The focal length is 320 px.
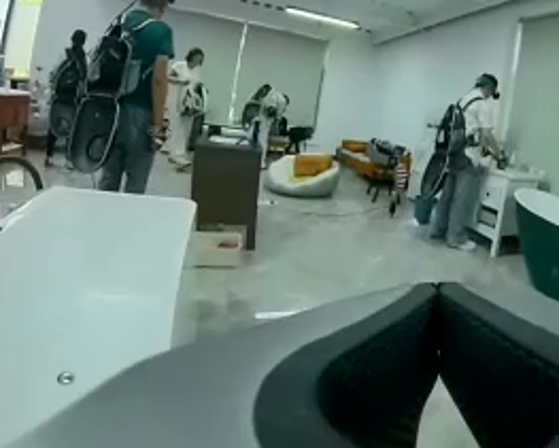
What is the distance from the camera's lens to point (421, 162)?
3.945 metres

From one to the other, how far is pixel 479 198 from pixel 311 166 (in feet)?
7.091

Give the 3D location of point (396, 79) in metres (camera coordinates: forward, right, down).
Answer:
(4.779, 1.841, -2.406)

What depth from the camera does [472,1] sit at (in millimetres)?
2697

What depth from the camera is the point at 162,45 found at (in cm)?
189.9

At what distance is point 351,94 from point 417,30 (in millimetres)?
1574

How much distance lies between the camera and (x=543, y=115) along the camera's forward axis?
221.5cm

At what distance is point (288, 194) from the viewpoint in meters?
3.955

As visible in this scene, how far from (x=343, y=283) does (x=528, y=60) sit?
9.435 ft

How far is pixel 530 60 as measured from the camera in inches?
88.54

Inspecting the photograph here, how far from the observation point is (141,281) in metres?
1.051

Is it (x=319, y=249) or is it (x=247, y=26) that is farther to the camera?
(x=247, y=26)

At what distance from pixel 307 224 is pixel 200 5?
3.949 meters

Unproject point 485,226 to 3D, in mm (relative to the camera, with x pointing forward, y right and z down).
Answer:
(2584, 1839, 112)

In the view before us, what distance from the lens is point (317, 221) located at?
10.581ft

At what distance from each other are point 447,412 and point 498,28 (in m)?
3.726

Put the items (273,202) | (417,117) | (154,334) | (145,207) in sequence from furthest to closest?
(417,117), (273,202), (145,207), (154,334)

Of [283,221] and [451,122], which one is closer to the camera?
[451,122]

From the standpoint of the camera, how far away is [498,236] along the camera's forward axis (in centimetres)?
243.6

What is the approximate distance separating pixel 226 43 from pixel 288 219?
338.0 centimetres

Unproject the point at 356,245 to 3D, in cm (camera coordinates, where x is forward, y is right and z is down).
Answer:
(275.3, 62.5, 19.3)

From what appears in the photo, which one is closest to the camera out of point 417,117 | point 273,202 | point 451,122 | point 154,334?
point 154,334

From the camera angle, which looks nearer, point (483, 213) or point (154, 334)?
point (154, 334)
